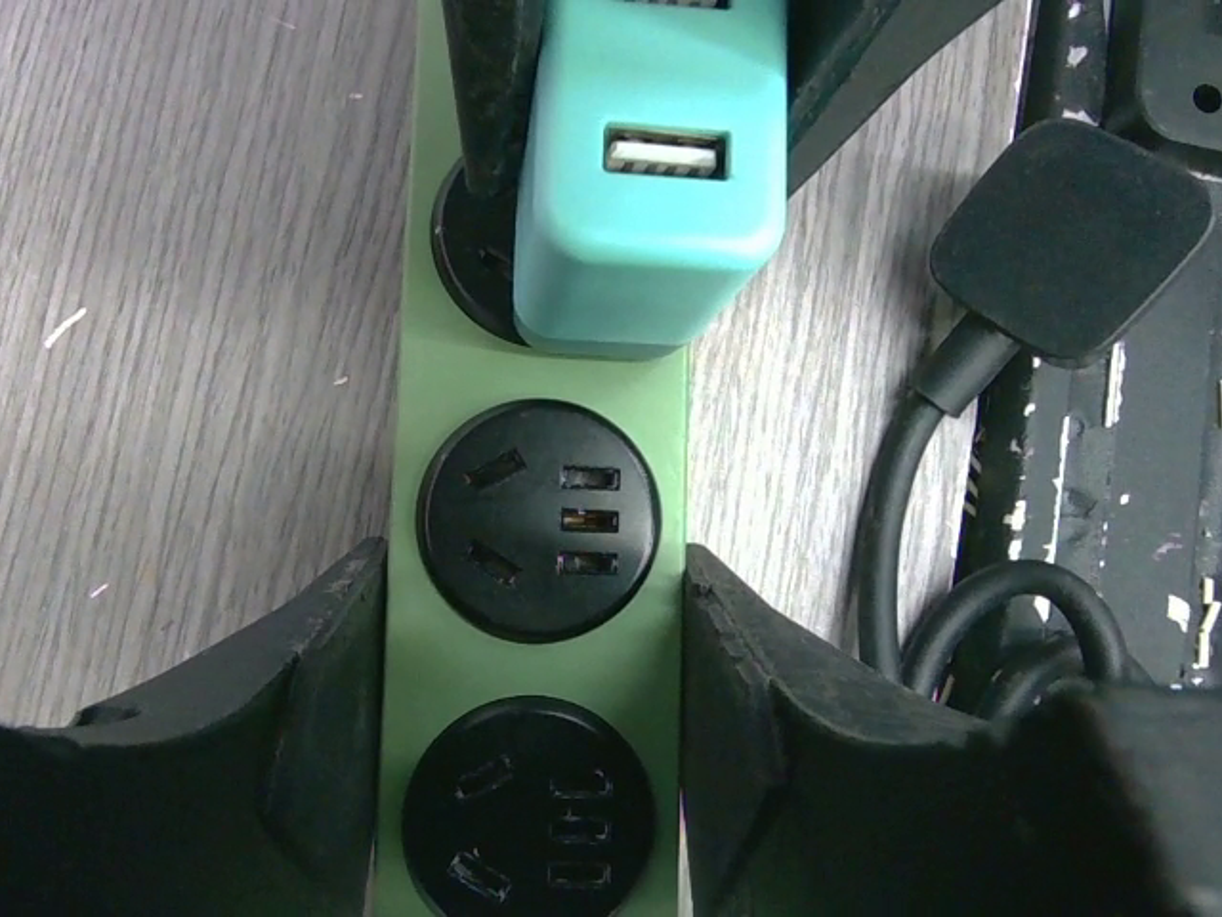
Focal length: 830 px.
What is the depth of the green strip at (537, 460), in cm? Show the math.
Real span ≈ 4.4 cm
Edge pixels: (395, 458), (683, 464)
Apparent span = sqrt((683 - 395)^2 + (464 - 458)^2) = 288 px
Depth = focal length * real span / apparent span = 830 * 4.4 / 288 = 12.7 cm
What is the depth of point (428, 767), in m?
0.12
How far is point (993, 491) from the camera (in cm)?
16.5
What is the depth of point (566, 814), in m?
0.12
